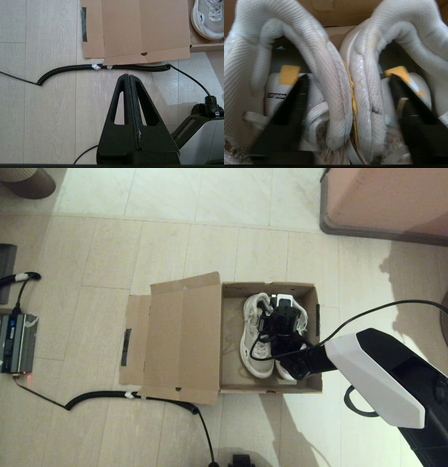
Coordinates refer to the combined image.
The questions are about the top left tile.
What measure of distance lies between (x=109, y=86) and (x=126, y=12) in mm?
292

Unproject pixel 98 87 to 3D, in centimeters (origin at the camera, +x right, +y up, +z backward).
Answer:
(-5.5, -1.3, -60.9)

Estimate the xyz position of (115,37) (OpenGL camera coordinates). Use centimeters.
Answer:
(1.3, 18.1, -59.3)

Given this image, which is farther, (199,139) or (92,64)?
(92,64)

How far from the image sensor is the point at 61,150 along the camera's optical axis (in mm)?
609

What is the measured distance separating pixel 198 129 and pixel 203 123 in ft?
0.056

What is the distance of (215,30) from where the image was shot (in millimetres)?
543

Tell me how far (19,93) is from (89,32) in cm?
37.4

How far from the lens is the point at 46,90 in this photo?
0.612 metres

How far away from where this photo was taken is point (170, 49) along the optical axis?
511mm

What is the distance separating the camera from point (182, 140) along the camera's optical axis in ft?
1.180

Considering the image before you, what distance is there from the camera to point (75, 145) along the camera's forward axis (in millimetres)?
608

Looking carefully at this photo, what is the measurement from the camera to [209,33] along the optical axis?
0.549 metres

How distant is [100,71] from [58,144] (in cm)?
34.1

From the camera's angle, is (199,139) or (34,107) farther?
(34,107)

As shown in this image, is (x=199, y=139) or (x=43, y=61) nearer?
(x=199, y=139)

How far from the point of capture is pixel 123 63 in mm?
576
